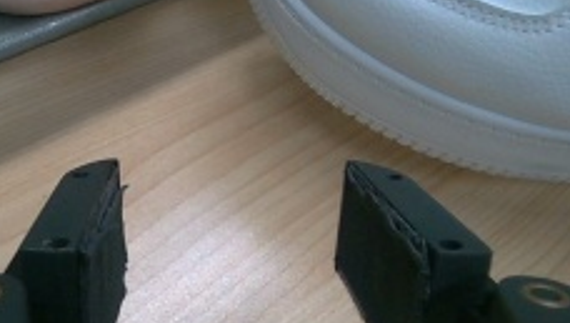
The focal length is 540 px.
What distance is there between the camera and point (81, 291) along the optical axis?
0.243ft

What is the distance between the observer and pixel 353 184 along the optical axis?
108 millimetres

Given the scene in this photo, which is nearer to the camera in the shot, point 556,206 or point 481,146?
point 481,146

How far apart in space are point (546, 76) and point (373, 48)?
5.7cm

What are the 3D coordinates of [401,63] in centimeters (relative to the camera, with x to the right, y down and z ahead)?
(3.9, -3.3, 20.2)

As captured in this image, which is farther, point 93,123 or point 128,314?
point 93,123

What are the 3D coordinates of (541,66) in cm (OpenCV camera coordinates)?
(8.4, -3.1, 20.0)

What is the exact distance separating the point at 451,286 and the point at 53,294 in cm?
5.8

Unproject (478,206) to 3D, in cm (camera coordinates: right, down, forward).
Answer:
(7.4, 1.8, 22.6)

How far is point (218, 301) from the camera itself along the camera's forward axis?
0.173 meters

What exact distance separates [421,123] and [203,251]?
0.093 m

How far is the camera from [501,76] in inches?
7.94

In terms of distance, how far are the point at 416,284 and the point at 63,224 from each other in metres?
0.055

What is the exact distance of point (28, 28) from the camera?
212 mm

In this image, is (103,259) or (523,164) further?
(523,164)

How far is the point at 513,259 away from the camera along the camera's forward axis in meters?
0.215

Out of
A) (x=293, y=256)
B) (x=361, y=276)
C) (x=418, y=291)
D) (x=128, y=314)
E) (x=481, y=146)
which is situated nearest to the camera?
(x=418, y=291)

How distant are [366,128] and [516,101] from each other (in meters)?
0.056

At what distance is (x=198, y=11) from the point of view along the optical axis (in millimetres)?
253

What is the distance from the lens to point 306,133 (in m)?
0.226

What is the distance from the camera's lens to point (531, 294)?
78mm

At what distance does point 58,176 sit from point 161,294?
0.188ft

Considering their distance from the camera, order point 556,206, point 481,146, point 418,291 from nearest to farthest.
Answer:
point 418,291, point 481,146, point 556,206
